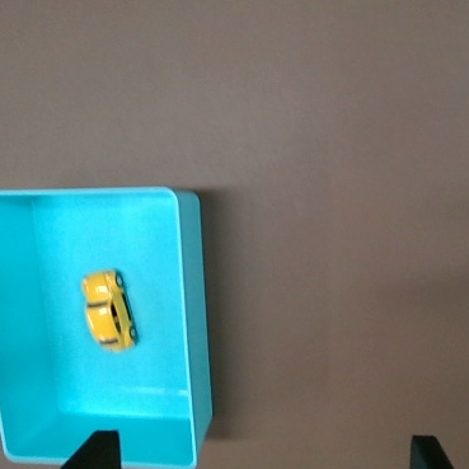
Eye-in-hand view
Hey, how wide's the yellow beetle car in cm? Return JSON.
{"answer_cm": 4.9}
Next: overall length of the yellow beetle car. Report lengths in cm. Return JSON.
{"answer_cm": 10.2}
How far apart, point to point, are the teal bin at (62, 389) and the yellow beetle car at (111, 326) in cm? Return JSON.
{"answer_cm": 14.8}
